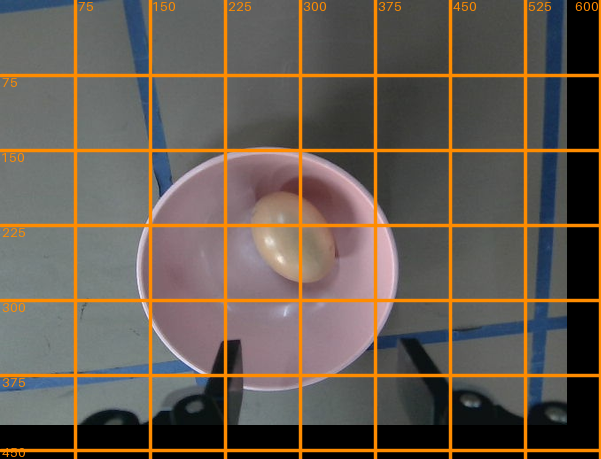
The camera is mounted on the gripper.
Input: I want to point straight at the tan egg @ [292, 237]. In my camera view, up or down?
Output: up
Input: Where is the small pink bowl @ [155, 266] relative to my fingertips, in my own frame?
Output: 8.3 cm to the left, 2.2 cm up, 6.3 cm forward
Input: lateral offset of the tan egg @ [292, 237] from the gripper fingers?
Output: 0.9 cm to the left
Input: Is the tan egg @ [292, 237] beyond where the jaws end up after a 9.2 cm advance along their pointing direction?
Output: no
